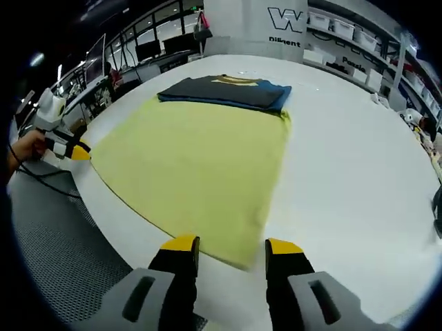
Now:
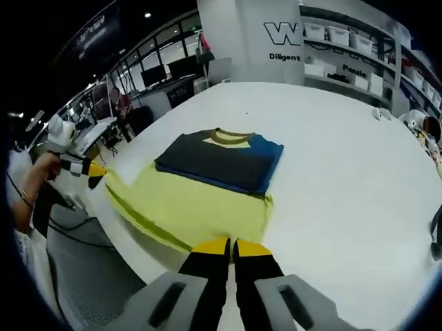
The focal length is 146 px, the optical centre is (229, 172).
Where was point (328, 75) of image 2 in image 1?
[327, 63]
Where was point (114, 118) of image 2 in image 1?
[106, 76]
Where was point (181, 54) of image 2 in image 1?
[178, 32]
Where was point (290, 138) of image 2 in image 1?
[295, 92]
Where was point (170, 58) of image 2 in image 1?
[166, 36]
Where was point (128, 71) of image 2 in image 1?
[121, 48]
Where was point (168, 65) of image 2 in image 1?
[163, 41]
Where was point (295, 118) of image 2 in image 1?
[298, 81]
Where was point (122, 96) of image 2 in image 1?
[113, 71]
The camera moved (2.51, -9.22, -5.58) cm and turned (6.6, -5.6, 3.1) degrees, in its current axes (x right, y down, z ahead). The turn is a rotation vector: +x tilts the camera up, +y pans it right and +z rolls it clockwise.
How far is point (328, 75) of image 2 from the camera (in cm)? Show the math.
Match in image 1: (327, 63)
Lens distortion: too large to triangulate
Depth ~ 132.3 cm
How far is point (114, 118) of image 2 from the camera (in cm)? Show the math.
Match in image 1: (106, 76)
Lens distortion: too large to triangulate
Depth ~ 52.3 cm
